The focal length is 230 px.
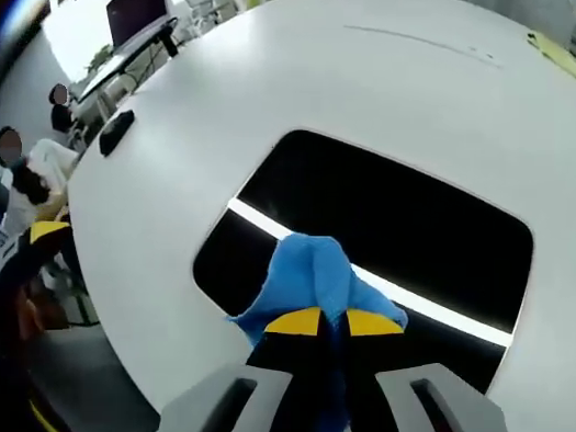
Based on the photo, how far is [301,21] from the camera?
35.7cm

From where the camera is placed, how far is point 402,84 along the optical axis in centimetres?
20.0

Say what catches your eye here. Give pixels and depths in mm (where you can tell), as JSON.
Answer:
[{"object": "mirror", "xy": [396, 223]}, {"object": "blue cloth", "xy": [308, 279], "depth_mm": 119}]

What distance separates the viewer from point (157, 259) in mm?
191

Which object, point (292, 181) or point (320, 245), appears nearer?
point (320, 245)

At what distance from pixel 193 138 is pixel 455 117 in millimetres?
286

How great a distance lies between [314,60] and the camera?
25.9 cm

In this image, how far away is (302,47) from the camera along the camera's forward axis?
0.943 feet

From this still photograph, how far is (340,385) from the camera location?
0.282 feet

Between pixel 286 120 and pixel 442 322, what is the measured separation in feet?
0.710

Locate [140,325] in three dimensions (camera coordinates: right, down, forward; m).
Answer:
(-0.143, 0.102, 0.169)

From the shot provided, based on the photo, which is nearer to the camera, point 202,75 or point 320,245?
point 320,245

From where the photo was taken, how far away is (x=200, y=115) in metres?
0.268

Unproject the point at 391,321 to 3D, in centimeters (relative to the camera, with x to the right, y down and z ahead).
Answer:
(4.3, 4.7, 8.7)

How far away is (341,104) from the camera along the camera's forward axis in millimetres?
207

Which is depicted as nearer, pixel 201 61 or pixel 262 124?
pixel 262 124

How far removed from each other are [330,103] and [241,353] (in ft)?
0.764

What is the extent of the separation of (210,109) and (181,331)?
10.06 inches
